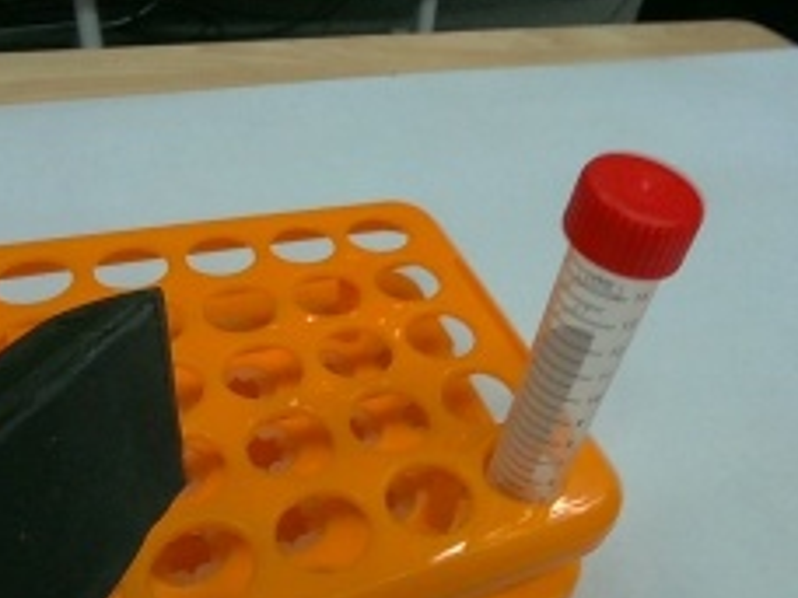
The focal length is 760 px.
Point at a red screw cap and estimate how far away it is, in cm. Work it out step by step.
Position in the image: (631, 218)
Opposite edges: (580, 189), (686, 242)
Apparent span = √((686 - 580)² + (242 - 189)²) = 119 px
Real span ≈ 1.8 cm
Depth = focal length × real span / apparent span = 760 × 1.8 / 119 = 11.5 cm
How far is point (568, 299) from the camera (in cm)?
13.0
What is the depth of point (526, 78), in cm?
44.4
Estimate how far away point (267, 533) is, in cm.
14.4
